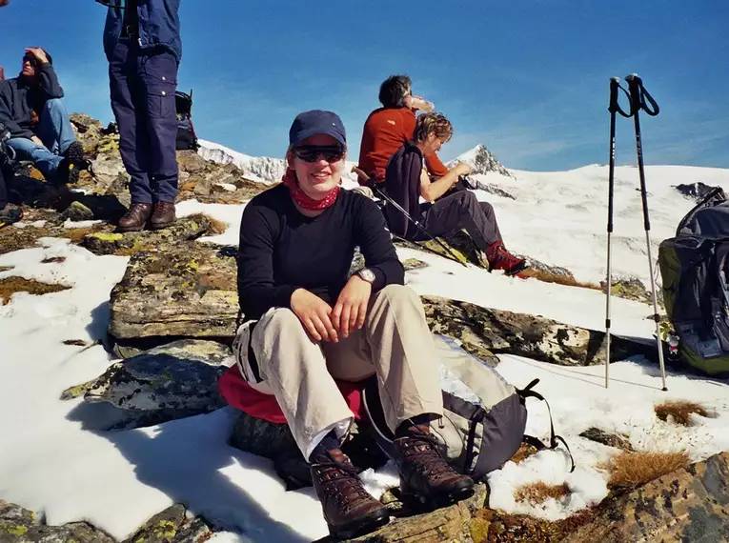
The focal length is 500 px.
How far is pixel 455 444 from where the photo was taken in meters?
3.19

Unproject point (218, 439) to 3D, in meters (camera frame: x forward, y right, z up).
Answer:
(3.69, -1.08, -1.25)

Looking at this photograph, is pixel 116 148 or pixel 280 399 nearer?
pixel 280 399

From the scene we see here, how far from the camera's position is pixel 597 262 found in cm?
1638

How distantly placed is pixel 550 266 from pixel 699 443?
8.71 metres

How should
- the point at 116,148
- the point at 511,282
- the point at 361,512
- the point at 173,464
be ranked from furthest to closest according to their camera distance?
the point at 116,148 > the point at 511,282 > the point at 173,464 > the point at 361,512

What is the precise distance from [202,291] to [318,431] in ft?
11.3

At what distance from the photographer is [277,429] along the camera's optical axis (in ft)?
11.9

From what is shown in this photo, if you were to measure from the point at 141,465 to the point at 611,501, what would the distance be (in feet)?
9.69

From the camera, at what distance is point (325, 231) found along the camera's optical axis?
11.4 ft

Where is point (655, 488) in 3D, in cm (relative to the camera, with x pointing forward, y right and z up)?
(278, 163, -121)

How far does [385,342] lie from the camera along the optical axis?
290cm

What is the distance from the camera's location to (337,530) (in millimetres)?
2375

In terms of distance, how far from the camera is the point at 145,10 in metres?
6.86

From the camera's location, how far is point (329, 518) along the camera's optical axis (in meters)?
2.45

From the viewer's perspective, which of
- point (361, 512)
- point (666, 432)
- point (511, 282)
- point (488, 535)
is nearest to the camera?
point (361, 512)

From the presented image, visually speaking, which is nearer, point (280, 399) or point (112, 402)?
point (280, 399)

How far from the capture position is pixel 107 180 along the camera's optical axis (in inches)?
468

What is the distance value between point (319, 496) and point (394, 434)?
1.94 ft

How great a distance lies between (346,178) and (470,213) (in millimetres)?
17295

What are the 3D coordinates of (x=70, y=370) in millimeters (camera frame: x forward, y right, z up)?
(4672, -2765, -929)

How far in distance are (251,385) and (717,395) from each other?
449 cm

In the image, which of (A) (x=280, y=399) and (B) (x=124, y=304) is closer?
(A) (x=280, y=399)
